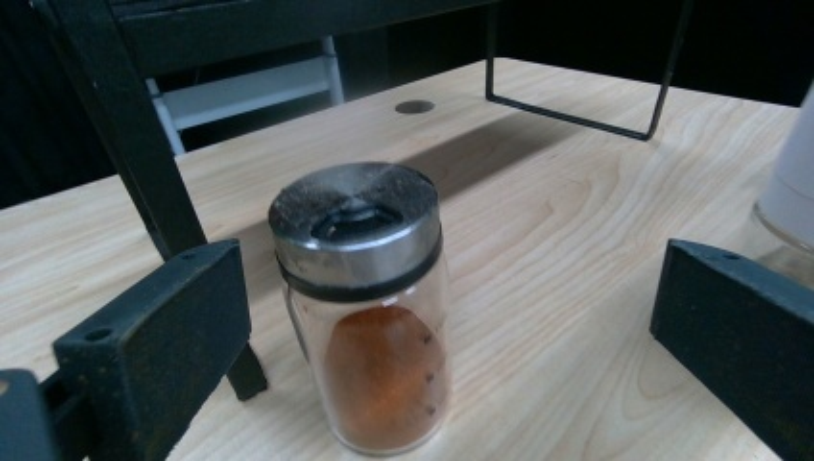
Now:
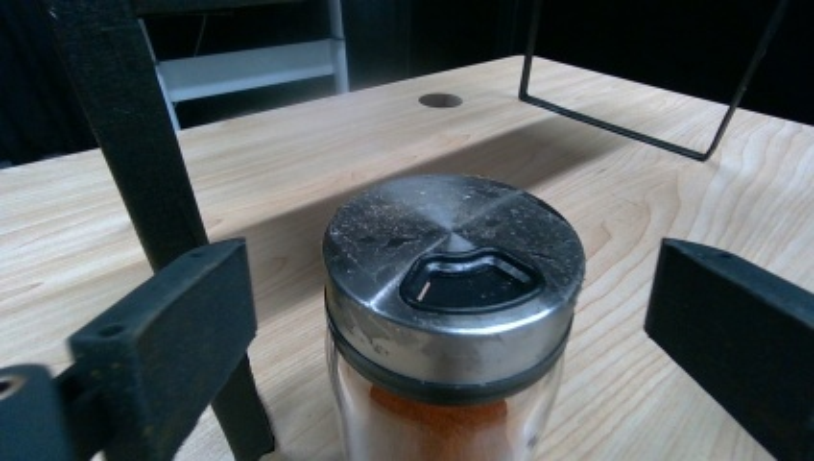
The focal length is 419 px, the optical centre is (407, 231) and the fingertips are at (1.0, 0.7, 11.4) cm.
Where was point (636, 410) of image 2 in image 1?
[554, 341]
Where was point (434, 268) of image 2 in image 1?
[338, 219]
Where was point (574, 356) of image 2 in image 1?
[510, 306]
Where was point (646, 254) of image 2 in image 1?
[581, 223]
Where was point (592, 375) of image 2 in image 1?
[522, 319]
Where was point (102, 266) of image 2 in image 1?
[126, 268]
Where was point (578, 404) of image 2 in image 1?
[508, 340]
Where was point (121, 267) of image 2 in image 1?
[143, 268]
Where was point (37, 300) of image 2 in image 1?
[77, 298]
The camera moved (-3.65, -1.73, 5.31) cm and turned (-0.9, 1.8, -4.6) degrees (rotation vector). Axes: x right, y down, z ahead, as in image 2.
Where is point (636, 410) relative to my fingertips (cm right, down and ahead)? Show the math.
Same point in image 1: (554, 341)
Lens distortion: small
Corrected for the turn = (554, 341) rotated by (0.9, -1.8, 4.6) degrees = (530, 344)
Disparity in x = 530 - 636 = -106 px
Pixels from centre = 530 - 407 = 123 px
Depth = (focal length · move right - pixels from centre · move ahead) / disparity = (419 · (-3.65) - 123 · 5.31) / (-106) = (-1529.35 - 653.13) / (-106) = -2182.48 / (-106) = 20.6 cm
Right of the camera ≈ 11.4 cm
Down from the camera ≈ 8.9 cm
From the fingertips = (right, down, depth) - fingertips = (11.4, 8.9, 20.6) - (1.0, 0.7, 11.4) = (10.4, 8.2, 9.2) cm
Between the fingers? no
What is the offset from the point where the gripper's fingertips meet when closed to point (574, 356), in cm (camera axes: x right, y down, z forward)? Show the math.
Same point in image 1: (510, 306)
Lens distortion: small
Corrected for the turn = (510, 306) rotated by (0.9, -1.8, 4.6) degrees = (490, 306)
Disparity in x = 490 - 574 = -84 px
Pixels from centre = 490 - 407 = 83 px
Depth = (focal length · move right - pixels from centre · move ahead) / disparity = (419 · (-3.65) - 83 · 5.31) / (-84) = (-1529.35 - 440.73) / (-84) = -1970.08 / (-84) = 23.5 cm
Right of the camera ≈ 9.5 cm
Down from the camera ≈ 7.1 cm
From the fingertips = (right, down, depth) - fingertips = (9.5, 7.1, 23.5) - (1.0, 0.7, 11.4) = (8.5, 6.4, 12.1) cm
Between the fingers? no
